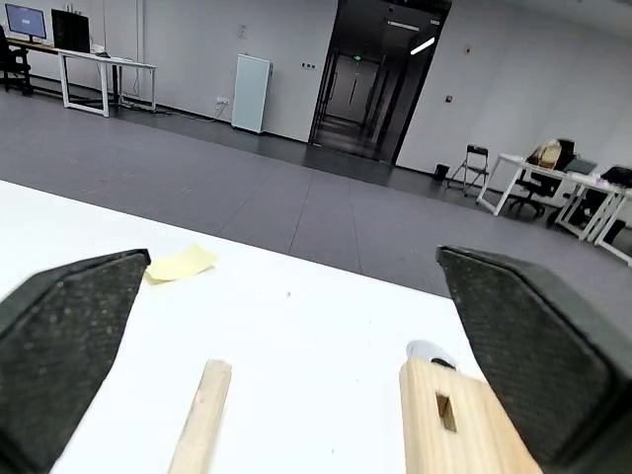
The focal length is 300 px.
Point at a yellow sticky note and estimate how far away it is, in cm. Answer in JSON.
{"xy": [194, 261], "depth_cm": 41.7}
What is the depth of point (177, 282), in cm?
36.8
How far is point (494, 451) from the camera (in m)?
0.24
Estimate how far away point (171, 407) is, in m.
0.23
